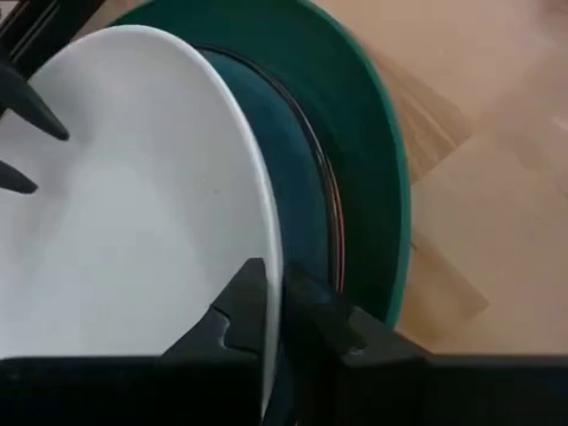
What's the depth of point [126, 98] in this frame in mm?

about 158 mm

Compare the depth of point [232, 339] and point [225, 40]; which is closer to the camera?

point [232, 339]

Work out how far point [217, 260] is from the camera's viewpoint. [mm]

about 139 mm

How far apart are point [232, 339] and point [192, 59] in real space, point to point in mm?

about 102 mm

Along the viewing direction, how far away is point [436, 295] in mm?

about 138 mm

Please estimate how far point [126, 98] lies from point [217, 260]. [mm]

about 81 mm

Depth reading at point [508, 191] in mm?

about 139 mm

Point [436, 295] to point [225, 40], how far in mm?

about 147 mm

